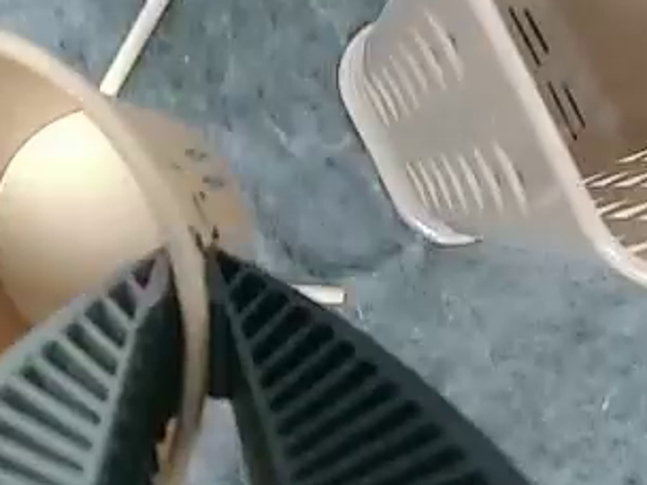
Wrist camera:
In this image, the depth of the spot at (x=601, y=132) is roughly 296 millimeters.
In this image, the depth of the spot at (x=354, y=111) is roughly 276 millimeters.
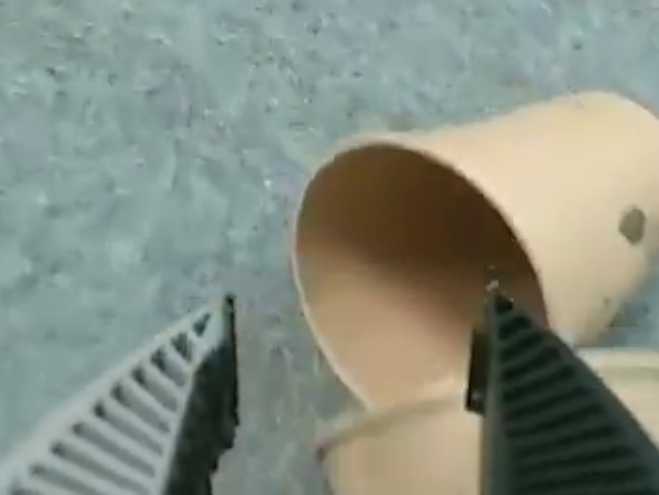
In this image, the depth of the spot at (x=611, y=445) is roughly 97 millimeters.
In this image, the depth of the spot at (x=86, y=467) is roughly 95 millimeters.
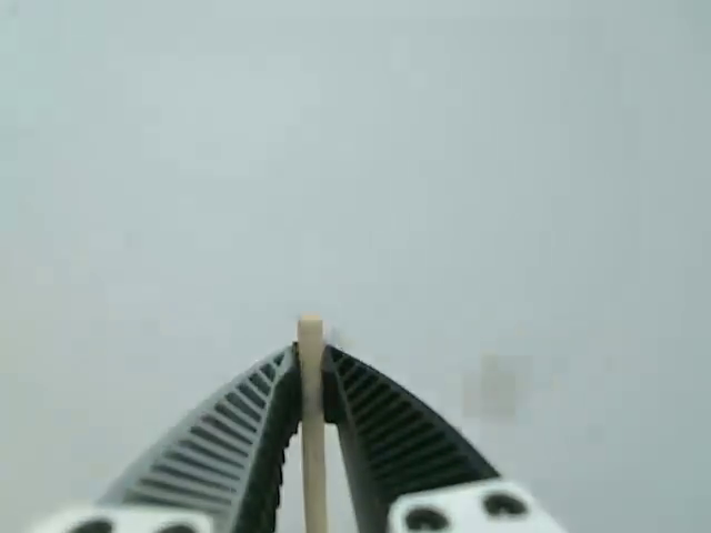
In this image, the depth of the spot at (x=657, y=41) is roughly 384 millimeters.
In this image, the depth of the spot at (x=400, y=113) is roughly 397 millimeters.
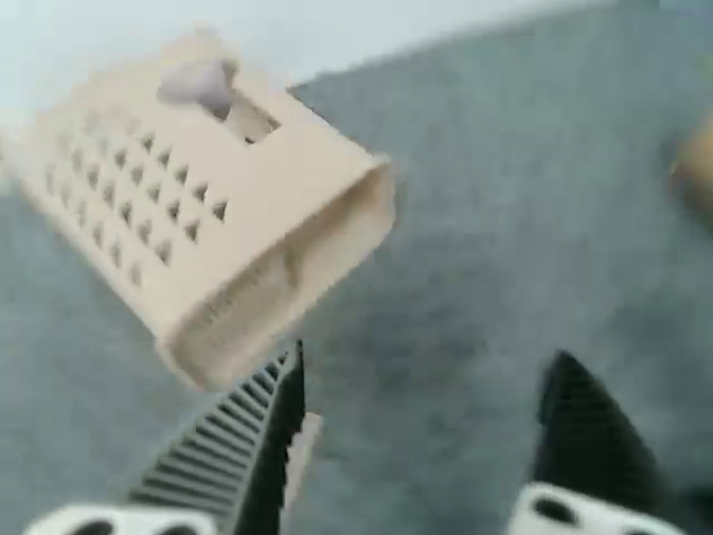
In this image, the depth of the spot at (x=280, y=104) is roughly 249 millimeters.
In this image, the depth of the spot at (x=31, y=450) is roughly 266 millimeters.
